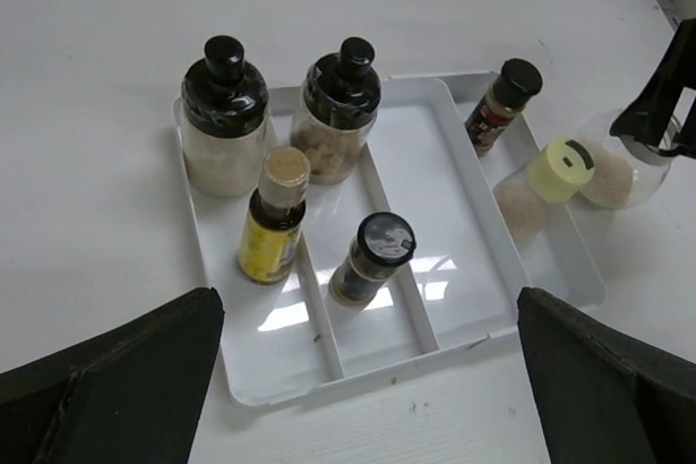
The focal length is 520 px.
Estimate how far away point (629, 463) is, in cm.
8.1
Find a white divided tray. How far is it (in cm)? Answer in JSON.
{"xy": [293, 346], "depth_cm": 40.4}
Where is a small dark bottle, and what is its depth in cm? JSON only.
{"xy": [518, 82], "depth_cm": 45.3}
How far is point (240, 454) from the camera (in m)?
0.365
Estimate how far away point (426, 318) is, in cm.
42.2
